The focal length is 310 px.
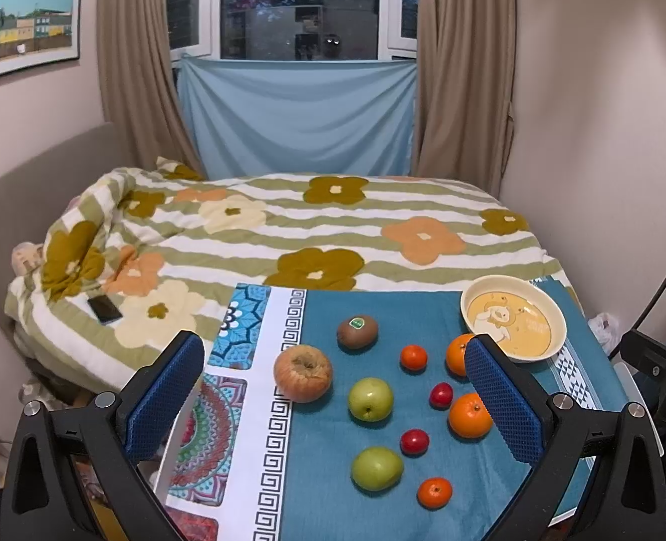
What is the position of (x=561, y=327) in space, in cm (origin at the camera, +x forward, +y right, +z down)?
(40.9, 38.2, 10.5)

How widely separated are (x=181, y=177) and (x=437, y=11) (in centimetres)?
159.0

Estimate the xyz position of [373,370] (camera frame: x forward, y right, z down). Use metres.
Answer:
(0.408, 0.055, 0.139)

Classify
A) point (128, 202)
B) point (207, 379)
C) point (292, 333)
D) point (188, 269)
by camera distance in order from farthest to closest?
1. point (128, 202)
2. point (188, 269)
3. point (292, 333)
4. point (207, 379)

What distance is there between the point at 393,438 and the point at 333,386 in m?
0.11

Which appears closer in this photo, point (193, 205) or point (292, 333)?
point (292, 333)

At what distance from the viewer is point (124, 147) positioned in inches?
52.91

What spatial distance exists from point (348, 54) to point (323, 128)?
0.44m

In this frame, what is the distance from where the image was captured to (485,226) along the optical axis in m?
1.09

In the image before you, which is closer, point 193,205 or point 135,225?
point 135,225

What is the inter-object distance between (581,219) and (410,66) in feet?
3.72

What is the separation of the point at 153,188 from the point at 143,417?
144.2 cm

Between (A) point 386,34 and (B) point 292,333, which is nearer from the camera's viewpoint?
(B) point 292,333

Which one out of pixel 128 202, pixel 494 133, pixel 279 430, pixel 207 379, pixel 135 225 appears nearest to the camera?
pixel 279 430

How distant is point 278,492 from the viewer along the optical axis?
269 mm

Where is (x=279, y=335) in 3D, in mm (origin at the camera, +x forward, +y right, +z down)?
(455, -80, 99)

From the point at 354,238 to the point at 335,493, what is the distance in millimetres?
816

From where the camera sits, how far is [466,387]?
1.232ft

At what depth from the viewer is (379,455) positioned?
268 millimetres

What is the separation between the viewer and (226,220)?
1080 millimetres

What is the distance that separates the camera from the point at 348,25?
122.3 centimetres

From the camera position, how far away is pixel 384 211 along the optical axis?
115.9 centimetres

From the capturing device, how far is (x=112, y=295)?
76.5cm
